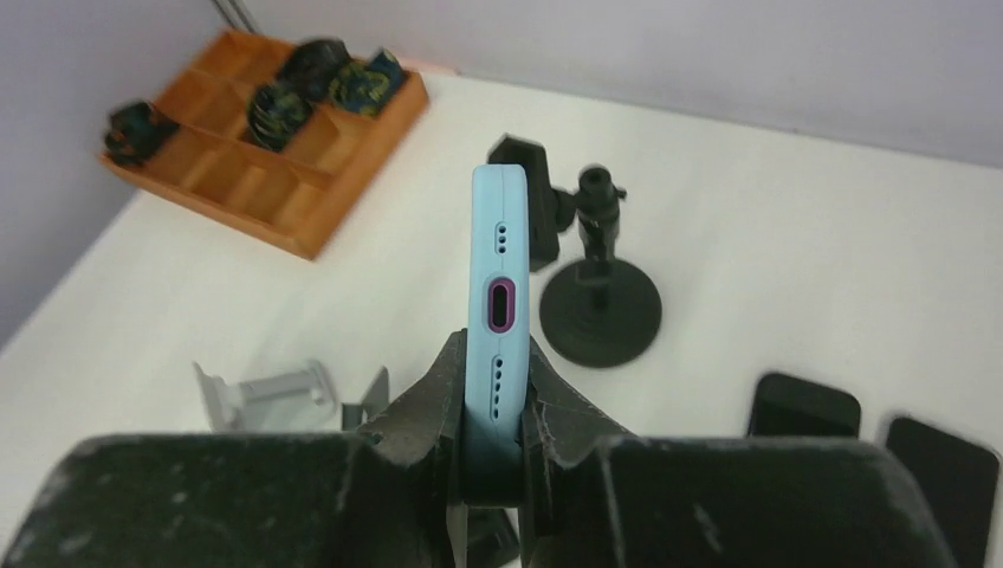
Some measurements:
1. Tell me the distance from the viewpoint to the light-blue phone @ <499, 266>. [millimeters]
104 millimeters, roughly.
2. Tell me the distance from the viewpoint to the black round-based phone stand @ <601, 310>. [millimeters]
466 millimeters, roughly.
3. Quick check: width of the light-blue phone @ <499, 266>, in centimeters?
Probably around 1.2 centimeters.
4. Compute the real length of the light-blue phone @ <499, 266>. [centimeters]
It measures roughly 7.0 centimeters.
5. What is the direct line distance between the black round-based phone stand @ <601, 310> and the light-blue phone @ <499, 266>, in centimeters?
Close to 37.5 centimeters.
